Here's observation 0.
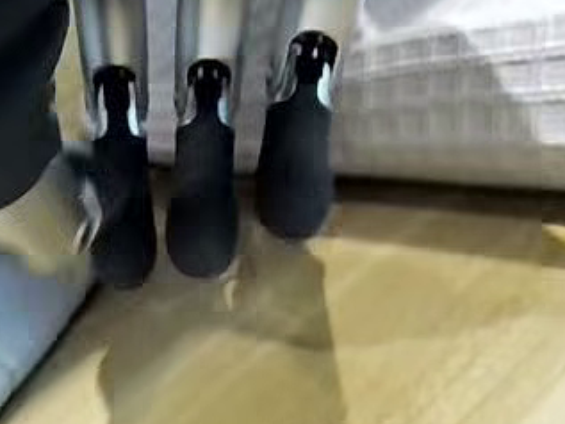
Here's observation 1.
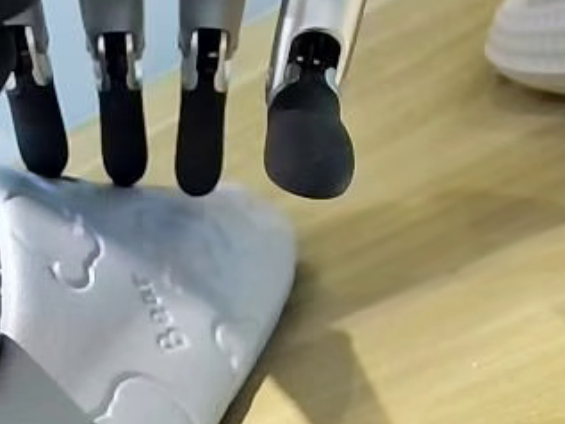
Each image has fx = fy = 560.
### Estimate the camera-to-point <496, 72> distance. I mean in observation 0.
5.2 inches

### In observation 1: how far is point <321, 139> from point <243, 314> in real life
2.2 inches

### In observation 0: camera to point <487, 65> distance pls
5.2 inches

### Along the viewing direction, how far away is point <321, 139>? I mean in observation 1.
4.7 inches

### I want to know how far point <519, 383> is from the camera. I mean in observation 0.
4.2 inches

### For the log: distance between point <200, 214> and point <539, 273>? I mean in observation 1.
3.3 inches

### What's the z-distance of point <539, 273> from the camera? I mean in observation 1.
5.9 inches

